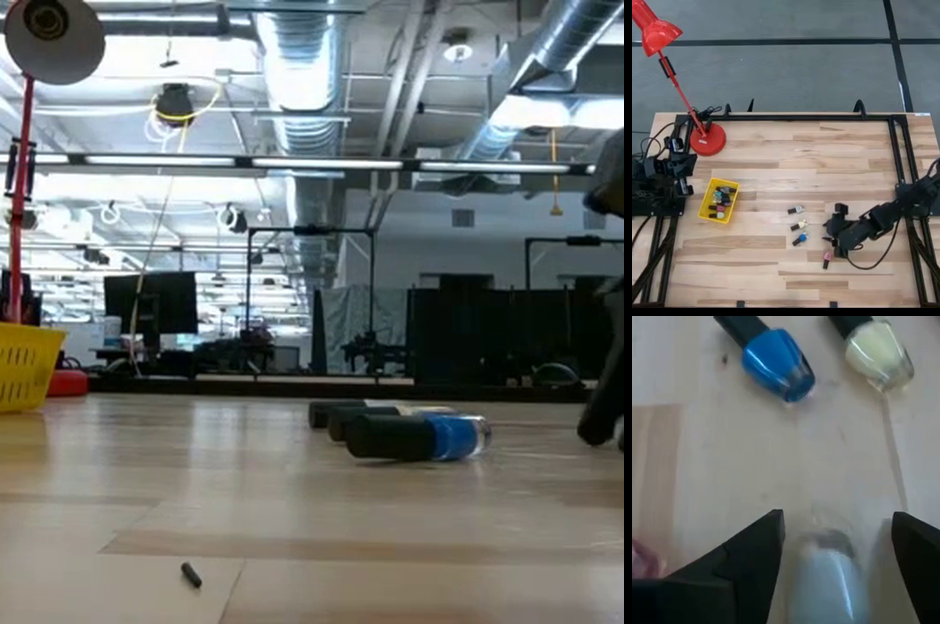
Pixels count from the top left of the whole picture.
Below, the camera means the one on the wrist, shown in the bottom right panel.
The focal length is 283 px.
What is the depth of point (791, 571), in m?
0.107
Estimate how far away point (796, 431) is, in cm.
12.9
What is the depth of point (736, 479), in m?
0.120
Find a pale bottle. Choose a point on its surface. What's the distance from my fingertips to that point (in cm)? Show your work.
Where the fingertips would meet: pixel (838, 522), depth ≈ 10.9 cm
Pale bottle: pixel (828, 572), depth ≈ 10.1 cm
Ahead = object depth − fingertip depth = 10.1 − 10.9 = -0.8 cm
Right of the fingertips ≈ -0.4 cm
Down from the fingertips ≈ 1.7 cm
Straight-line distance = √(ahead² + right² + down²) = √((-0.8)² + (-0.4)² + 1.7²) = 1.9 cm
